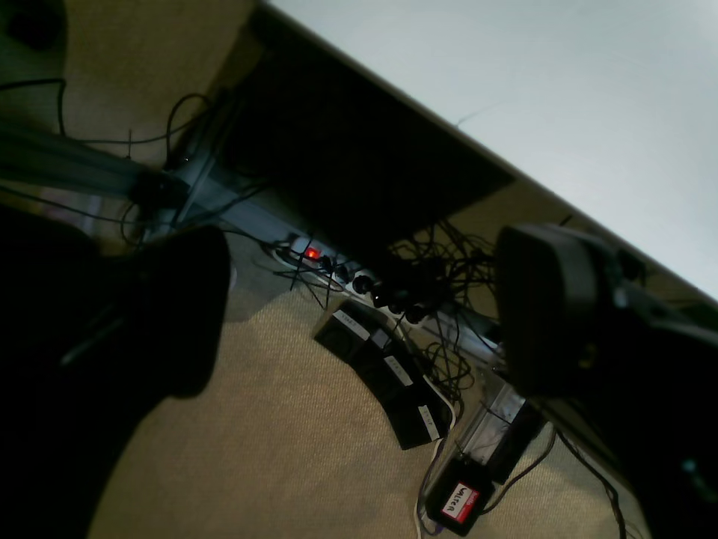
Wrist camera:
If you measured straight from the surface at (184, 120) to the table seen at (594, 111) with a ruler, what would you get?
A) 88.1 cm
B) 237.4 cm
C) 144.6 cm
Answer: A
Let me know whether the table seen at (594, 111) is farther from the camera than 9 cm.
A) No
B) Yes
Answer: B
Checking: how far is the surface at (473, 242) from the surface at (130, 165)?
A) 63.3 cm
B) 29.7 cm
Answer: A
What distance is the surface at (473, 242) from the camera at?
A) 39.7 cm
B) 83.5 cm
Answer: B
